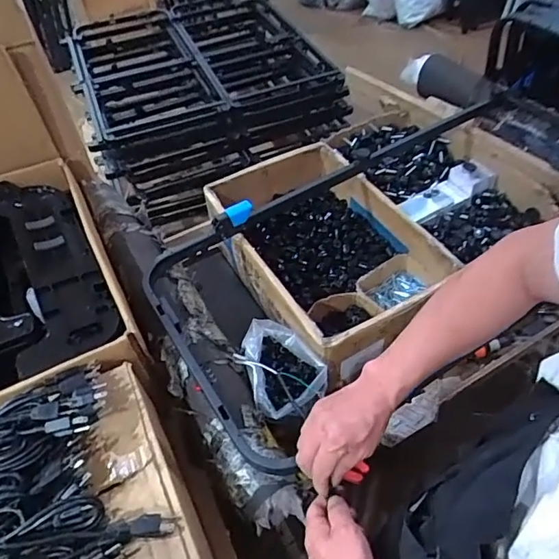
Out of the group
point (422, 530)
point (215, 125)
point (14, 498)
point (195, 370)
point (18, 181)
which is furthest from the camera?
point (215, 125)

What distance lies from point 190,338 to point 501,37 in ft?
3.233

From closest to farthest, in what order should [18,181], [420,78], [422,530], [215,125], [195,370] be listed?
[422,530]
[195,370]
[18,181]
[420,78]
[215,125]

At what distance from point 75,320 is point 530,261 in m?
0.682

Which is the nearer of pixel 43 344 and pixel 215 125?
pixel 43 344

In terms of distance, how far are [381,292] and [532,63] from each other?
76.1 cm

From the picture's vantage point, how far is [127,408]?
2.378 ft

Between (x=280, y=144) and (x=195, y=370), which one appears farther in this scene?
(x=280, y=144)

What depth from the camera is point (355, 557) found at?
0.531m

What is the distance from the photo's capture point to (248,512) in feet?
2.257

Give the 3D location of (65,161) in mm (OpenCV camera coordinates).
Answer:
(-507, -280, 1137)

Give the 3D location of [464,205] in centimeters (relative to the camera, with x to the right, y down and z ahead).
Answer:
(44.2, -17.8, 115.0)

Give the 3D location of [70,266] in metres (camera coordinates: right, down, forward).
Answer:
(-0.394, -0.025, 0.907)

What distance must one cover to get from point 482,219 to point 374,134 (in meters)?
0.377

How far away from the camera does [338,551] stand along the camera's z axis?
21.27 inches

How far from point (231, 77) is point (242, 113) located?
18.33 inches

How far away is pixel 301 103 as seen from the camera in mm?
2016

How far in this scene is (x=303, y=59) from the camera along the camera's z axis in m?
2.453

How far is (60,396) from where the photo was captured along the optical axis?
67.4cm

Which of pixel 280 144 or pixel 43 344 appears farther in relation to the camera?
pixel 280 144

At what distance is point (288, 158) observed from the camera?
1.146 m

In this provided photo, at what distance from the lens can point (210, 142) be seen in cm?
204.6

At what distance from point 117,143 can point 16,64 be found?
3.038 feet
